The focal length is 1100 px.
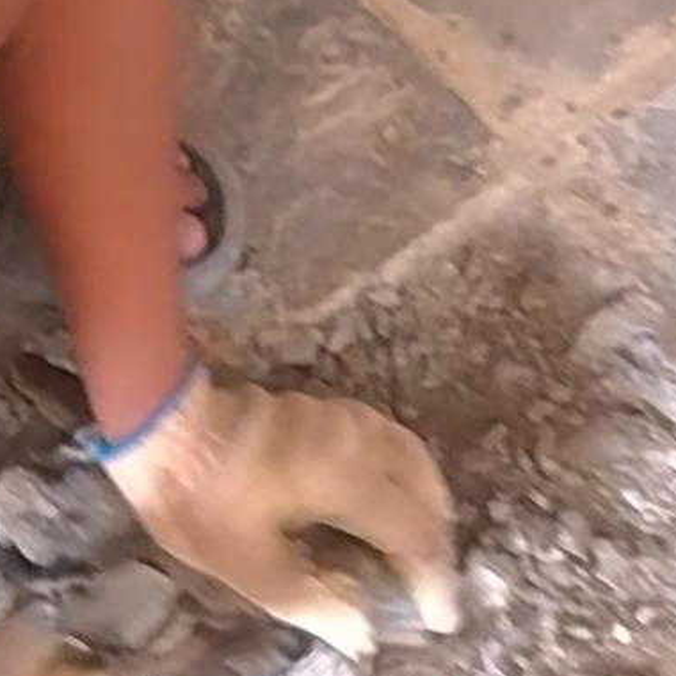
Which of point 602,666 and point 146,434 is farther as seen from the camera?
point 602,666

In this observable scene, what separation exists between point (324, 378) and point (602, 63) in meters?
0.247

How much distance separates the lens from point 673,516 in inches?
22.55

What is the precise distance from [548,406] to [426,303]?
8.7 centimetres

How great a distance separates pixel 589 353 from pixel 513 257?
0.070 meters

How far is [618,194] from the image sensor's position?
603mm

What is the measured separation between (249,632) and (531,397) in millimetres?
193

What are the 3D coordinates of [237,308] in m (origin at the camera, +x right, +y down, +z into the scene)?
(-0.054, -0.016, 0.593)

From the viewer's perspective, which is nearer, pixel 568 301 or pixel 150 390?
pixel 150 390

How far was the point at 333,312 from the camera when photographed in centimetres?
59.5

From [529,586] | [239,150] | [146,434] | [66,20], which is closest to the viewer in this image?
[66,20]

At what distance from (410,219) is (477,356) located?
0.084m

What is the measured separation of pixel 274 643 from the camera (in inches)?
20.23

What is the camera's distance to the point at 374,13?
64.8cm

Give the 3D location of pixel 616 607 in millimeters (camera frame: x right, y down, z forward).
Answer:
(141, 136, 568)

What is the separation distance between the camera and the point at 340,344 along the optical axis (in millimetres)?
591

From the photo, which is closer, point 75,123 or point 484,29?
point 75,123

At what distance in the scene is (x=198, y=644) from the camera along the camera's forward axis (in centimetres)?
51.3

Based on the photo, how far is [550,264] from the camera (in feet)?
1.998

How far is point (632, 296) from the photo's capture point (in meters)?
0.583

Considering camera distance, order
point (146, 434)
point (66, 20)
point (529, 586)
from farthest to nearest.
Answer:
point (529, 586) > point (146, 434) > point (66, 20)

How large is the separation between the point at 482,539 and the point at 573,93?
259 mm

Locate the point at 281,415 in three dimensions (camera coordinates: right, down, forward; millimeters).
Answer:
(-26, 35, 504)
